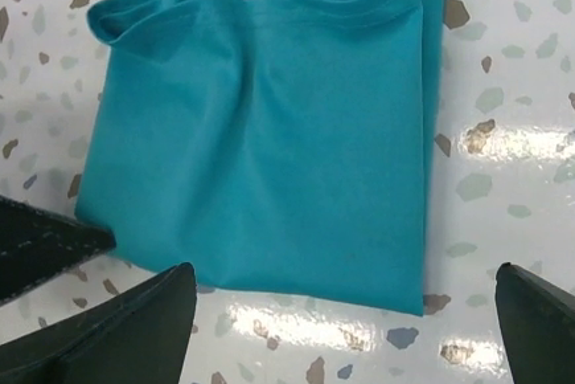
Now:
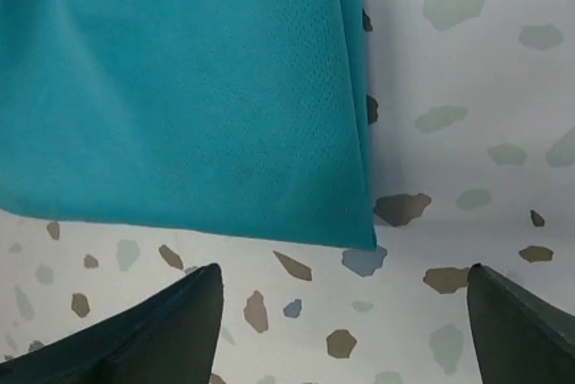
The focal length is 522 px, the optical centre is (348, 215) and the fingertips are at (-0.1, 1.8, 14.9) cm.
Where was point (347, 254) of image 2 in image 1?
[391, 333]
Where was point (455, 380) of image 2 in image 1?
out of view
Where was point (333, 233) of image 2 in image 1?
[395, 298]
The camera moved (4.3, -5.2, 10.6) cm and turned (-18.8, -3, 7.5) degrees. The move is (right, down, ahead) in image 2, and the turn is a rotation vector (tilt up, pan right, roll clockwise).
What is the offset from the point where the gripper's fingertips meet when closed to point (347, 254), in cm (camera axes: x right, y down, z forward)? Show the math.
Match in image 1: (391, 333)
Lens distortion: small
Without the rotation = (391, 333) rotated by (18.8, 3, -7.5) degrees = (422, 152)
Parallax in y = 152 - 254 = -102 px
Pixels from centre = 152 - 215 = -63 px
Depth = (focal length · move down - pixels from centre · move ahead) / parallax = (522 · (-5.2) - (-63) · 10.6) / (-102) = (-2714.4 - (-667.8)) / (-102) = -2046.6 / (-102) = 20.1 cm
Right of the camera = (x - centre x) · depth / focal length = (347 - 348) · 20.1 / 522 = 0.0 cm
Down from the camera = (y - centre y) · depth / focal length = (254 - 215) · 20.1 / 522 = 1.5 cm
From the fingertips = (right, down, depth) - fingertips = (0.0, 1.5, 20.1) - (-0.1, 1.8, 14.9) = (0.1, -0.3, 5.2) cm
Between the fingers? no
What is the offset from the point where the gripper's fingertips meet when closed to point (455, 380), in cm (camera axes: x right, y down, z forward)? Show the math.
Match in image 1: out of view, so can't triangulate
Estimated depth ≈ 20.1 cm
Right of the camera = (x - centre x) · depth / focal length = (455 - 348) · 20.1 / 522 = 4.1 cm
Down from the camera = (y - centre y) · depth / focal length = (380 - 215) · 20.1 / 522 = 6.4 cm
From the fingertips = (right, down, depth) - fingertips = (4.1, 6.4, 20.1) - (-0.1, 1.8, 14.9) = (4.2, 4.6, 5.2) cm
Between the fingers? no
